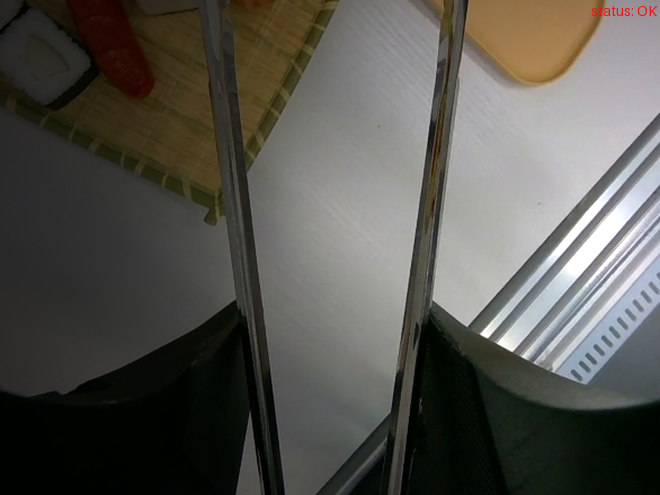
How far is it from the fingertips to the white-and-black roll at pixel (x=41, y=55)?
Looks like 22.4 cm.

